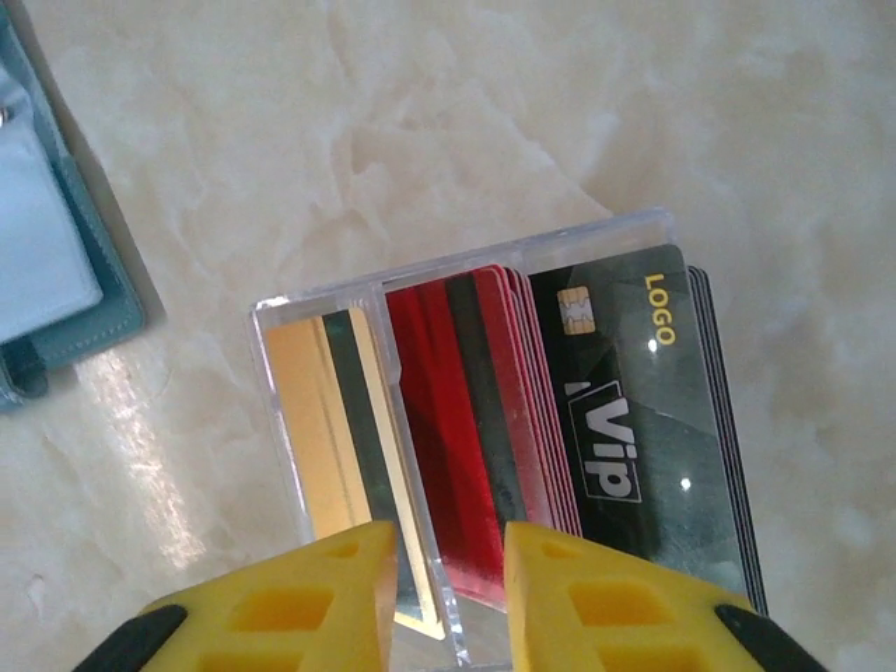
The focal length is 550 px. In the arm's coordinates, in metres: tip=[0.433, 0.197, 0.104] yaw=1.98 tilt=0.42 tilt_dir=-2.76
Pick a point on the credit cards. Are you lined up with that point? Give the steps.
Credit cards: pixel (504, 422)
Where the gripper would land: (447, 473)
Gap right in the image ≈ 0.013 m
Gap up in the image ≈ 0.015 m
Image right, in the arm's axes = (cos(yaw), sin(yaw)) = (cos(1.98), sin(1.98)) = (-0.398, 0.917)
Image up, in the arm's axes = (-sin(yaw), cos(yaw)) = (-0.917, -0.398)
Move = gap right × image right + gap up × image up = 0.013 × (-0.398, 0.917) + 0.015 × (-0.917, -0.398) = (-0.019, 0.006) m
Goal = tip + move = (0.433, 0.197) + (-0.019, 0.006) = (0.414, 0.203) m
Length of the move = √((-0.019)² + 0.006²) = 0.01992 m
Lined up (within 0.02 m)? 0.01992 < 0.02, so yes
